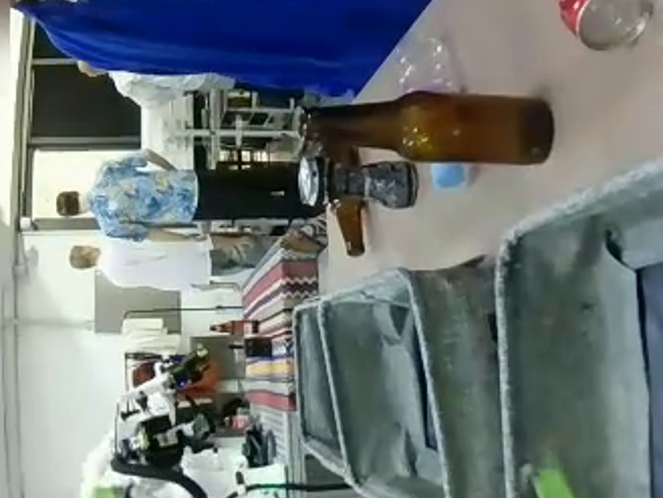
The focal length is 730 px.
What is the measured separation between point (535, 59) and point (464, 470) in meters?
0.328

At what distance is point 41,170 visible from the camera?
16.602 feet

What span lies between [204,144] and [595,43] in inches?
169.88

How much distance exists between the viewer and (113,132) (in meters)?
5.207

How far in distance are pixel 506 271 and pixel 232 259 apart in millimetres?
4021

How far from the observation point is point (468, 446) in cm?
52.8

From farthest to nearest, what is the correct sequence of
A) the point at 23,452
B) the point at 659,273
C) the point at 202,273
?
the point at 23,452, the point at 202,273, the point at 659,273

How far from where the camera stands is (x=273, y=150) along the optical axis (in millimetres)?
4635

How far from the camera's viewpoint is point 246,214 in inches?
163.24

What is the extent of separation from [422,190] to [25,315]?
192.01 inches

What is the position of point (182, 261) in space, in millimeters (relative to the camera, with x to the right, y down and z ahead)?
(-915, 71, 4377)

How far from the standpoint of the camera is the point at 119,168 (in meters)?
3.986

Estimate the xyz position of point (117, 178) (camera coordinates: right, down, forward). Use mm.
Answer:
(-1203, -405, 3954)

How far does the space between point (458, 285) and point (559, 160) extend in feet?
0.405

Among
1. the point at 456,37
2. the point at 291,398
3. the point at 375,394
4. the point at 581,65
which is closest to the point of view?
the point at 581,65

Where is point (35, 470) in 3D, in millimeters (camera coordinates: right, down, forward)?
(-2222, 1648, 4937)

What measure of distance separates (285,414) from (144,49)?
1.655 metres

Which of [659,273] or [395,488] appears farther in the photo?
[395,488]

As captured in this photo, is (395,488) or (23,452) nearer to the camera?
(395,488)

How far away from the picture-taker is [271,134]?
4.633 m

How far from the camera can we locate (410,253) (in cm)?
85.4

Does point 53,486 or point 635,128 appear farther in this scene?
point 53,486

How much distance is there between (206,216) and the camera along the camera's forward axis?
161.04 inches
